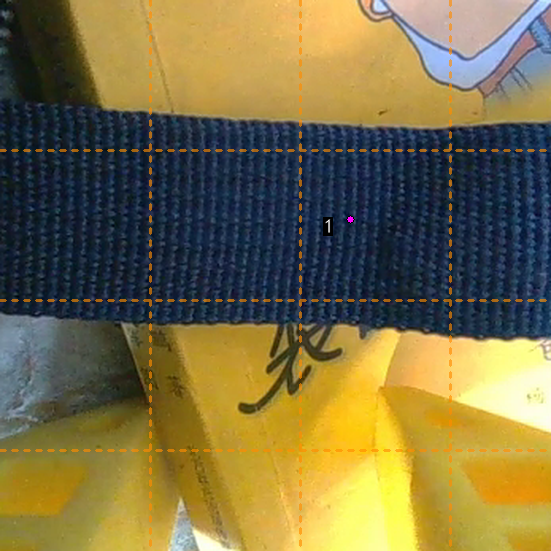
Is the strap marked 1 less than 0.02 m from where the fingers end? no
